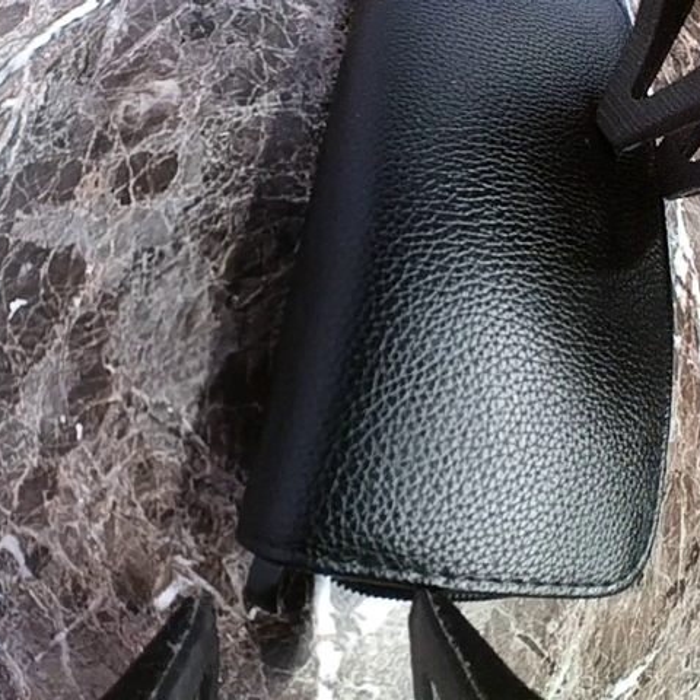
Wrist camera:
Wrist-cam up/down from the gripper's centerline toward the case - Up.
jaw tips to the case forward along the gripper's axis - 0.04m.
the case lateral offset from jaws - 0.04m to the right.
